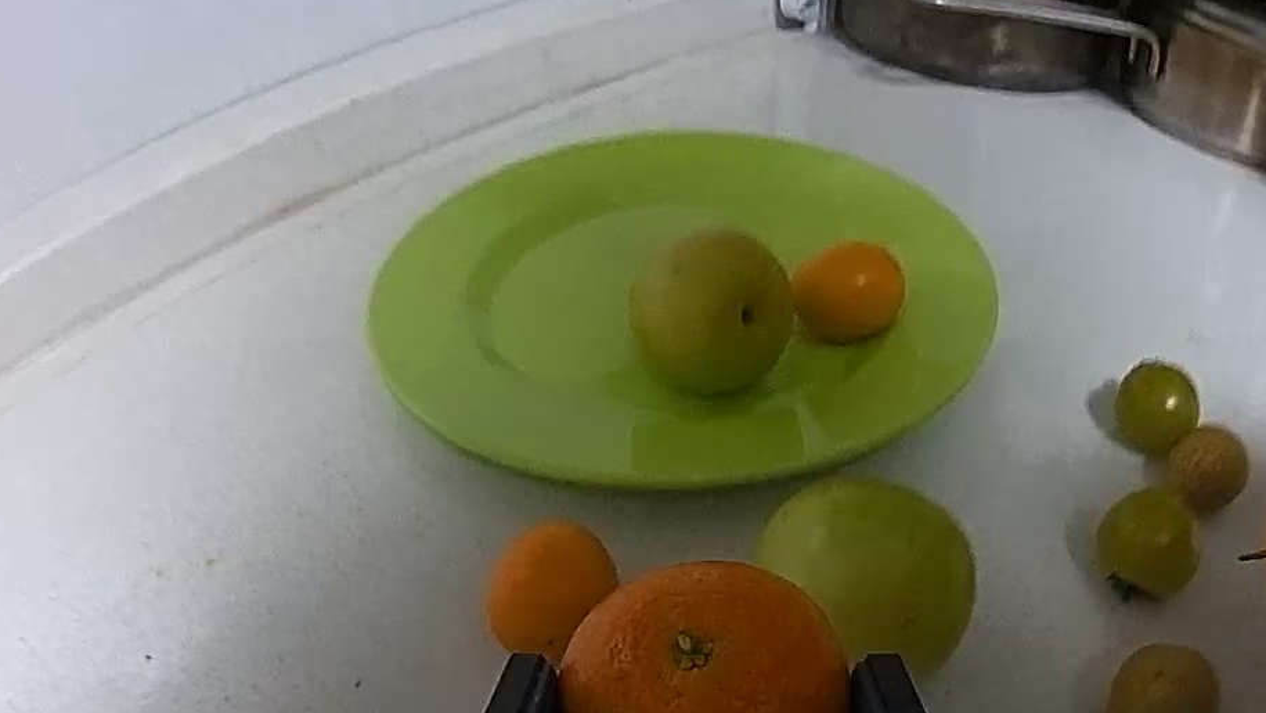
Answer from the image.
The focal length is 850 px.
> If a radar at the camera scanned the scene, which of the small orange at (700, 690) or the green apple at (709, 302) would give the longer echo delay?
the green apple
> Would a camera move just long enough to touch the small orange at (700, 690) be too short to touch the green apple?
yes
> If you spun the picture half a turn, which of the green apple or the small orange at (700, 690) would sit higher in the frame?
the small orange
